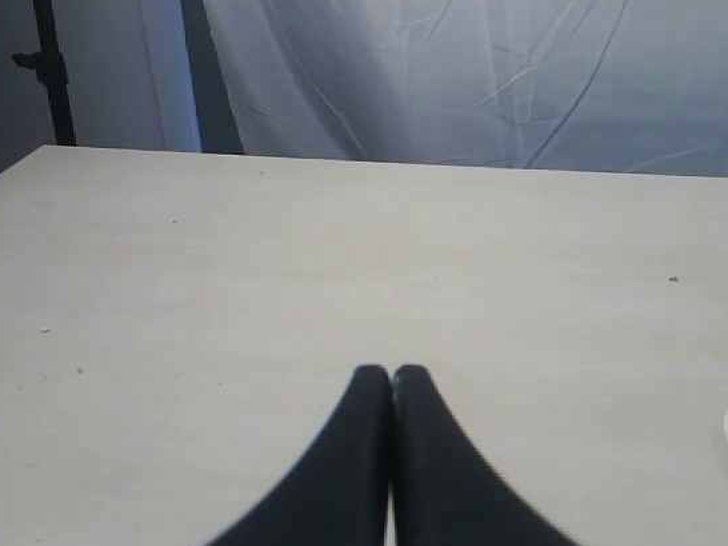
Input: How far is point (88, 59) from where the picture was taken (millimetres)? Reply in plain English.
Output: The camera's distance to point (88, 59) comes out to 948 mm.
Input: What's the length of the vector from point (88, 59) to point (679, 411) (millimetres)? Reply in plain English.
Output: As the crow flies, point (88, 59) to point (679, 411) is 896 mm.
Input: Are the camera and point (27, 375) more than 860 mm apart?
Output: no
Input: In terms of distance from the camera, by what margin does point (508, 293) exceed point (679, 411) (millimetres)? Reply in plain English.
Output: Subtracting the depth of point (679, 411) from that of point (508, 293) gives 102 mm.
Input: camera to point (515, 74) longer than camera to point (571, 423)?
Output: yes
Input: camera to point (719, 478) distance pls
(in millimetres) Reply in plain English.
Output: Point (719, 478) is at a depth of 343 mm.
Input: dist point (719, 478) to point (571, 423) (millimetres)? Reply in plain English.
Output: The estimated distance from point (571, 423) to point (719, 478) is 76 mm.
